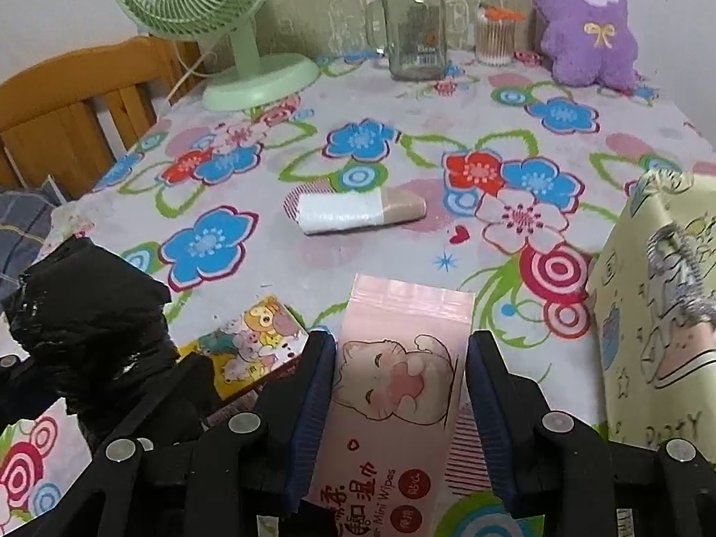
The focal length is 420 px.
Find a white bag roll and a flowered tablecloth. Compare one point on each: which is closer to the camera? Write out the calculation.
White bag roll: pixel (356, 208), depth ~ 29.3 cm
Flowered tablecloth: pixel (404, 153), depth ~ 37.6 cm
Compare the depths: 29.3 < 37.6
Closer: white bag roll
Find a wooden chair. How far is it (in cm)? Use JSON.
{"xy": [57, 113], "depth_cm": 65.5}
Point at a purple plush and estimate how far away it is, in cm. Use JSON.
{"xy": [591, 24], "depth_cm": 44.3}
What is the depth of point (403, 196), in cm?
29.9
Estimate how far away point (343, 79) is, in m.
0.539
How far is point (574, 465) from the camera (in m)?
0.062
